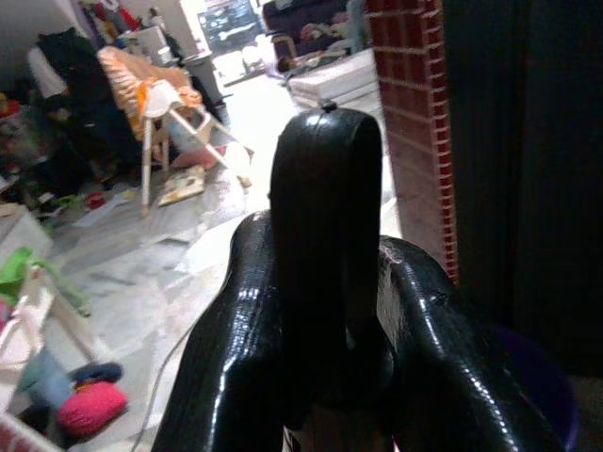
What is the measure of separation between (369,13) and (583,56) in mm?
297

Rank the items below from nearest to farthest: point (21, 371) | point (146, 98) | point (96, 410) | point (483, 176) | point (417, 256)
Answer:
point (417, 256) < point (483, 176) < point (21, 371) < point (96, 410) < point (146, 98)

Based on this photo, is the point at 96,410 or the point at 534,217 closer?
the point at 534,217

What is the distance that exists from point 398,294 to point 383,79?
2.053 feet

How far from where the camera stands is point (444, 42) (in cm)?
49.2

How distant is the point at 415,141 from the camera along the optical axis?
62.3 cm

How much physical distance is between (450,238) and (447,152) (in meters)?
0.17

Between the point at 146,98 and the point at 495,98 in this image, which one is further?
the point at 146,98

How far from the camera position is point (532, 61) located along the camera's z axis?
50.9cm

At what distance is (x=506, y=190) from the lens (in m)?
0.62

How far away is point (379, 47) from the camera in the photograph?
1.972ft

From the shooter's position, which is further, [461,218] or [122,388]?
[122,388]

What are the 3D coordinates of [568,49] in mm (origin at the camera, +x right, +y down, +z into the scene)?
(345, -227, 493)

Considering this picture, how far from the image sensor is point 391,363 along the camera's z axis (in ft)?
0.23

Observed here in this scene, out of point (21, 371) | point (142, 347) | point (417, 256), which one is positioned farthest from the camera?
point (142, 347)

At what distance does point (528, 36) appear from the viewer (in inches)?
19.42

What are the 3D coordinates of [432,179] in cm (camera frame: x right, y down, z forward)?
(21.2, -7.4, 61.8)

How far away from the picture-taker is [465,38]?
0.49m

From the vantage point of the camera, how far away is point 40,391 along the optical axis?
3.443ft

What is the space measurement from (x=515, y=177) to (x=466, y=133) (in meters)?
0.12

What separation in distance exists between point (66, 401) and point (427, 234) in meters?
1.06

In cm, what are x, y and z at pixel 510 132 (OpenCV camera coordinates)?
(31.2, -13.9, 56.9)

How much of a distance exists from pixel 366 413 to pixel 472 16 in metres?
0.55
